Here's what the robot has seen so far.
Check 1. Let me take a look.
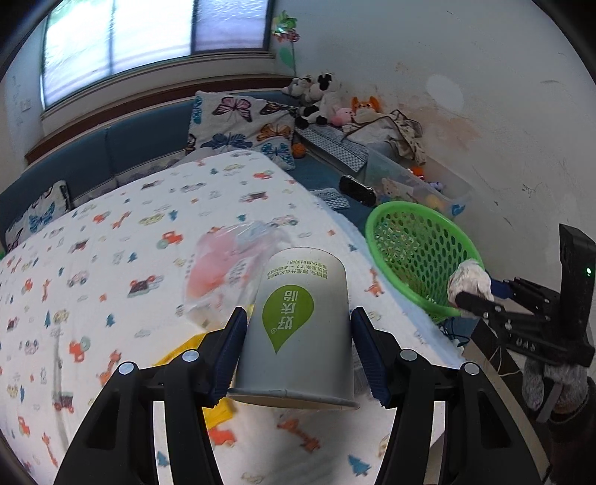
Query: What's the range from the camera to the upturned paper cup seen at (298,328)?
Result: 9.1cm
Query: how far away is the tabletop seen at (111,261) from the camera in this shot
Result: 28.0cm
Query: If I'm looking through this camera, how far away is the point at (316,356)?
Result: 8.4cm
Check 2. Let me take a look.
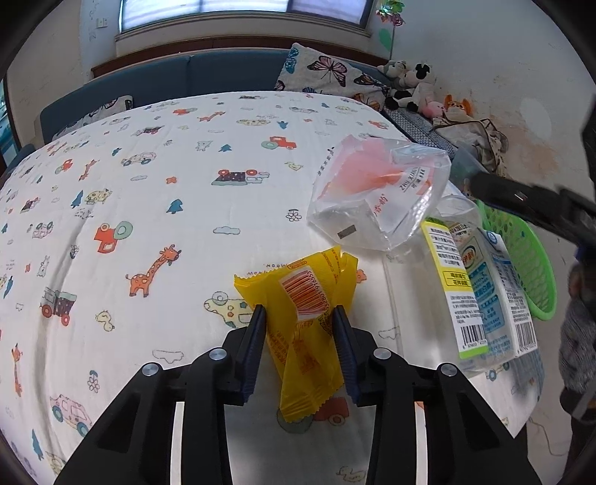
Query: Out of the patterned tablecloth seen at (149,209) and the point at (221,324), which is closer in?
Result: the point at (221,324)
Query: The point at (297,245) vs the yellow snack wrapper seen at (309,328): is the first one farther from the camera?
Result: yep
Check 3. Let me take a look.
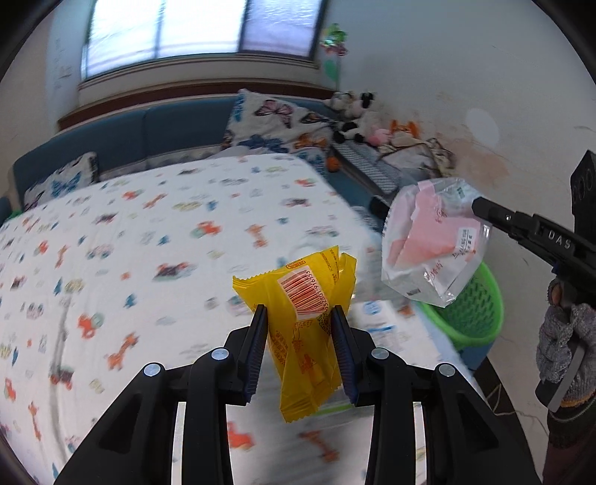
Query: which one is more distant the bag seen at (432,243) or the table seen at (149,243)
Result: the table
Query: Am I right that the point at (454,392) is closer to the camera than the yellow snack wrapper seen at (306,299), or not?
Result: yep
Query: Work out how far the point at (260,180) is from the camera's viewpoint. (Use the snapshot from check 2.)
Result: 22.3cm
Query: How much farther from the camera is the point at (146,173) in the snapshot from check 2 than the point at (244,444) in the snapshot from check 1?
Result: 5.1cm
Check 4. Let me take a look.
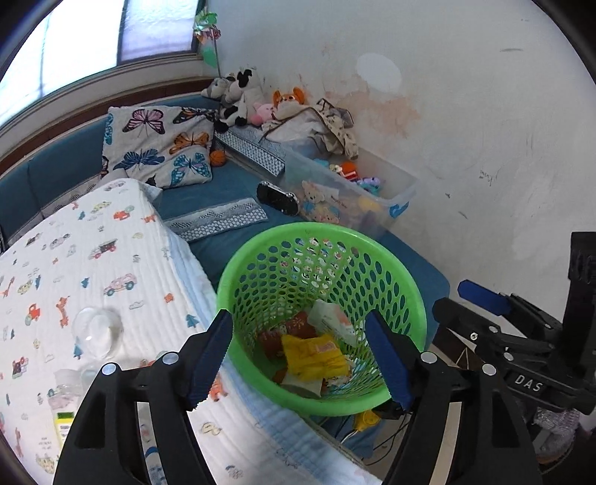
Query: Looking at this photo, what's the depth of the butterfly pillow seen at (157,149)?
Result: 83.5cm
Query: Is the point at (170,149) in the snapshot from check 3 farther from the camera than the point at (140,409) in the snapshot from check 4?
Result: yep
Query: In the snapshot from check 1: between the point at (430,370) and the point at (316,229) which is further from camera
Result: the point at (316,229)
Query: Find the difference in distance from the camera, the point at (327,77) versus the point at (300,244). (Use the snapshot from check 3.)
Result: 104.8cm
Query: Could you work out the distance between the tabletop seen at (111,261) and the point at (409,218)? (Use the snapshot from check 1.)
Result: 58.9cm
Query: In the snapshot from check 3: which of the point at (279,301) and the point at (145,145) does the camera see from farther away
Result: the point at (145,145)
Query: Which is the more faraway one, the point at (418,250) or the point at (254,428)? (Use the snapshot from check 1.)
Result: the point at (418,250)
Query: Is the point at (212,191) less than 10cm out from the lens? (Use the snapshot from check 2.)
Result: nope
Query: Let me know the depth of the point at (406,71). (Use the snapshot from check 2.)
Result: 90.2cm
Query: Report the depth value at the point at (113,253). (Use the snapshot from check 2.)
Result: 15.0cm
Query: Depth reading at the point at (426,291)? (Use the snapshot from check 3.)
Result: 18.8cm
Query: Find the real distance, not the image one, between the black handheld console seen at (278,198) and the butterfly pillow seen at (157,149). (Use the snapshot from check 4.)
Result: 63.8cm
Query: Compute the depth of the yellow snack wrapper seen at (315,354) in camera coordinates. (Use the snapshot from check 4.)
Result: 31.4cm
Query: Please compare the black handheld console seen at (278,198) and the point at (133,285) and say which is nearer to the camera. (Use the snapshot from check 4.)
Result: the point at (133,285)
